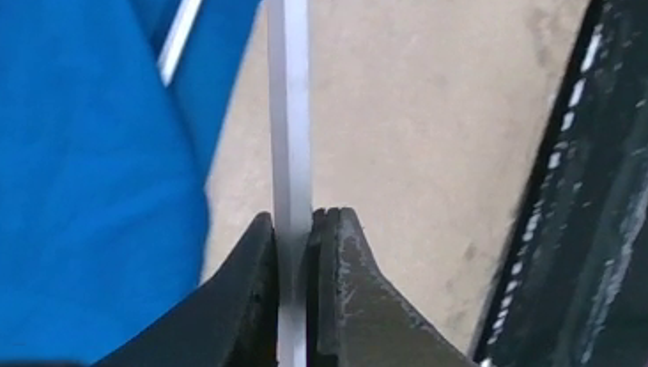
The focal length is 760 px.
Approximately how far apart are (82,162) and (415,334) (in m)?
0.199

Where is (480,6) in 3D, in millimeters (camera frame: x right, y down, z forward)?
(73, -82, 346)

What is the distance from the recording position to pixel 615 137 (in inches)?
15.37

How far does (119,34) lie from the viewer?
24.8 centimetres

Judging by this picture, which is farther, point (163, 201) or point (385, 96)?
point (385, 96)

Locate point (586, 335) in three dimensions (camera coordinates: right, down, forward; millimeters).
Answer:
(142, 81, 415)

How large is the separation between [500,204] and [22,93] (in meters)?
0.229

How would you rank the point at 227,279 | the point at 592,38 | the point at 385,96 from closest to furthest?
the point at 227,279 < the point at 385,96 < the point at 592,38

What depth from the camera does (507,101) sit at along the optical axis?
1.197 feet

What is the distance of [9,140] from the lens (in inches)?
10.05

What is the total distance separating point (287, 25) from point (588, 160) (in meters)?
0.316

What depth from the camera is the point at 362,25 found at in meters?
0.326

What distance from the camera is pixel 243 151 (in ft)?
1.050

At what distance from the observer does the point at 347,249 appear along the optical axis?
12.5cm

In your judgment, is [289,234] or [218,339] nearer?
[218,339]

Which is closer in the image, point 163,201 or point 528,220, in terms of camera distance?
point 163,201

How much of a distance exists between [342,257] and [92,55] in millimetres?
160

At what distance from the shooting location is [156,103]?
0.864 ft

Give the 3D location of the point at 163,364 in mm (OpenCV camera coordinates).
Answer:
(-17, 18, 82)

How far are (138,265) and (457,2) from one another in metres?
0.179

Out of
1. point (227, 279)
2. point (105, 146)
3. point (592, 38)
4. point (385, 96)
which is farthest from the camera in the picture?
point (592, 38)

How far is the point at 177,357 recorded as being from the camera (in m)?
0.085

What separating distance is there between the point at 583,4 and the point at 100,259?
0.255 metres
